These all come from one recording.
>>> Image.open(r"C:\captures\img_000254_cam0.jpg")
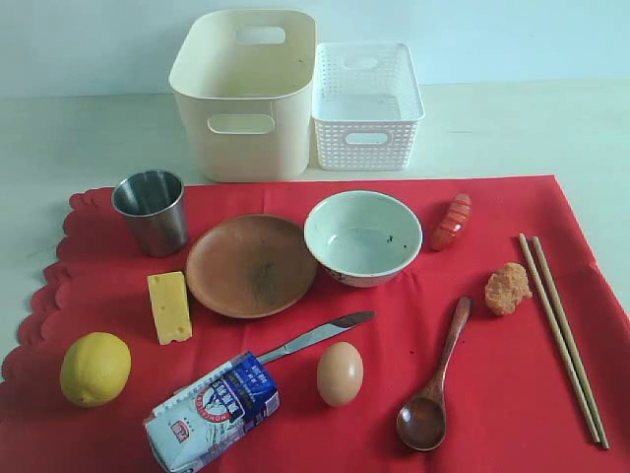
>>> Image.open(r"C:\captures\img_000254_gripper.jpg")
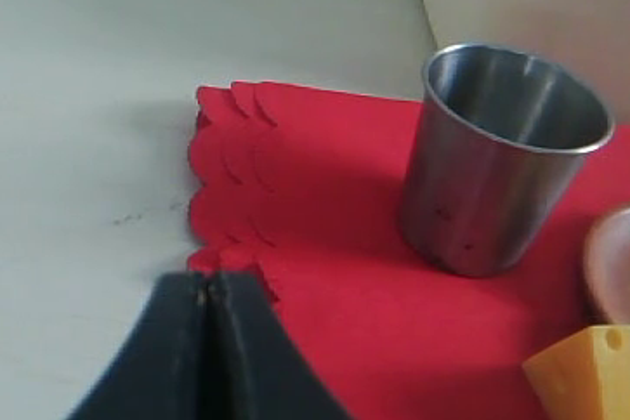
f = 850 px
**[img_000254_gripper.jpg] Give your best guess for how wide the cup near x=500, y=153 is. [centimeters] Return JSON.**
{"result_cm": 6.4}

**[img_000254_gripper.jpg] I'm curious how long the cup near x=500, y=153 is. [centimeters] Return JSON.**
{"result_cm": 9.7}

